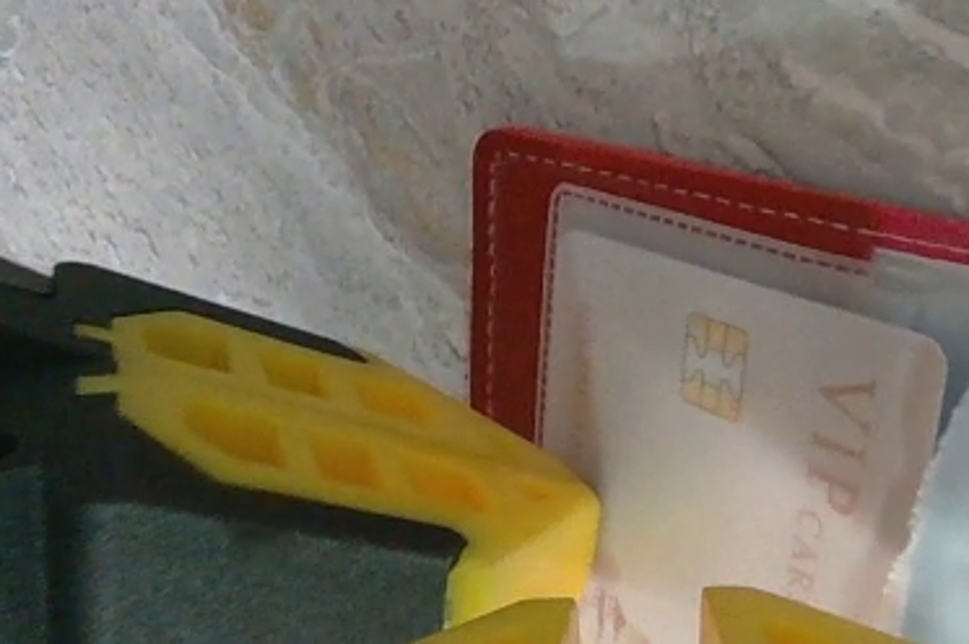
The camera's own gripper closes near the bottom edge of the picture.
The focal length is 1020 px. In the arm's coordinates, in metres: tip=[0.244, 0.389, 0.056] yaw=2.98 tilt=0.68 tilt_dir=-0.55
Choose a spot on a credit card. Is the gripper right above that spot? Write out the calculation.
Credit card: pixel (757, 411)
Where the gripper would land: (794, 519)
Offset right in the picture ≈ -0.005 m
Offset up in the picture ≈ 0.012 m
Picture right, in the arm's axes = (cos(yaw), sin(yaw)) = (cos(2.98), sin(2.98)) = (-0.987, 0.161)
Picture up, in the arm's axes = (-sin(yaw), cos(yaw)) = (-0.161, -0.987)
Move = offset right × picture right + offset up × picture up = -0.005 × (-0.987, 0.161) + 0.012 × (-0.161, -0.987) = (0.003, -0.013) m
Target = tip + move = (0.244, 0.389) + (0.003, -0.013) = (0.247, 0.376) m
Distance to move = √(0.003² + (-0.013)²) = 0.013 m
Lined up (within 0.02 m)? 0.013 < 0.02, so yes
